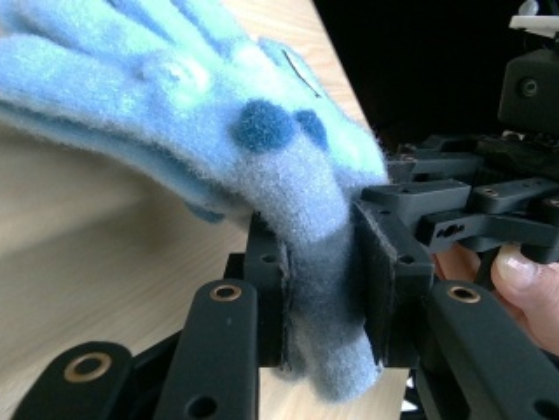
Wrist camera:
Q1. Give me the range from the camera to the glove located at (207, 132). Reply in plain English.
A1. About 7.7 centimeters from the camera.

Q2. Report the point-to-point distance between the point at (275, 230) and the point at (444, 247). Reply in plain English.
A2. About 7.3 centimeters.

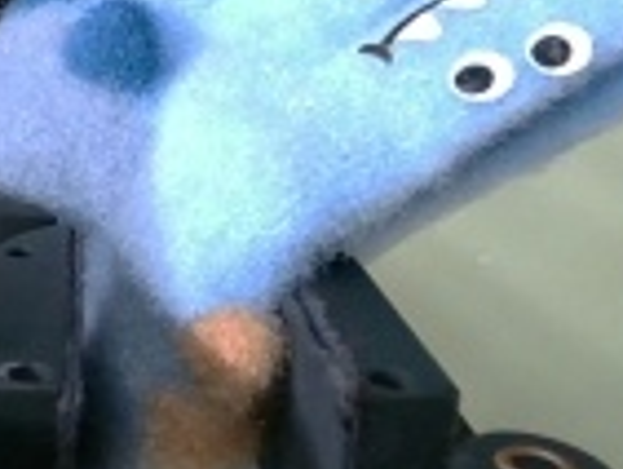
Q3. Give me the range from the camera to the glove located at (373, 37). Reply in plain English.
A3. About 9.6 centimeters from the camera.

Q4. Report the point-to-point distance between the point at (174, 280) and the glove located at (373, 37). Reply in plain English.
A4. About 3.0 centimeters.

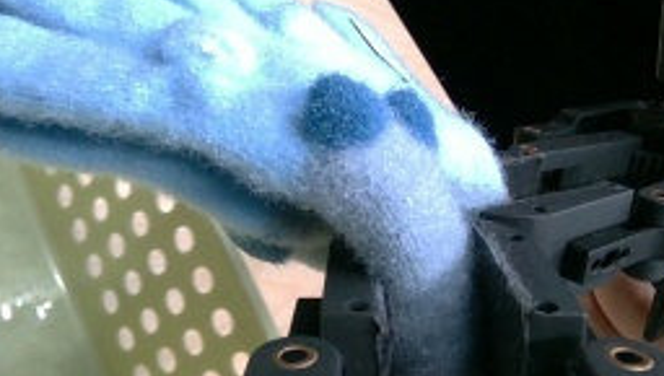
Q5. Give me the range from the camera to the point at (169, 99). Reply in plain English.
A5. About 8.1 centimeters from the camera.

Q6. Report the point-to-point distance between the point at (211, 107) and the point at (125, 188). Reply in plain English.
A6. About 13.5 centimeters.

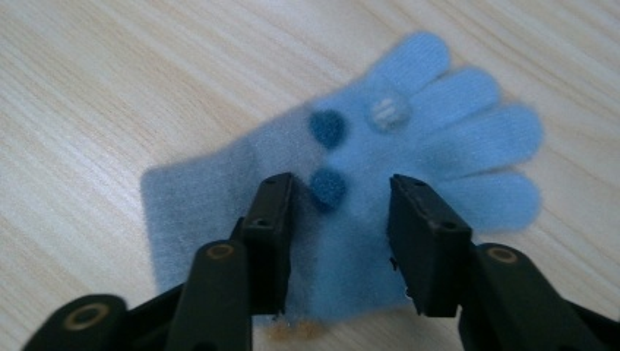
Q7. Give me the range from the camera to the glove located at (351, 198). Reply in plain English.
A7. About 8.6 centimeters from the camera.

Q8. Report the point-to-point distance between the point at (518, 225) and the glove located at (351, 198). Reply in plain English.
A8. About 5.6 centimeters.

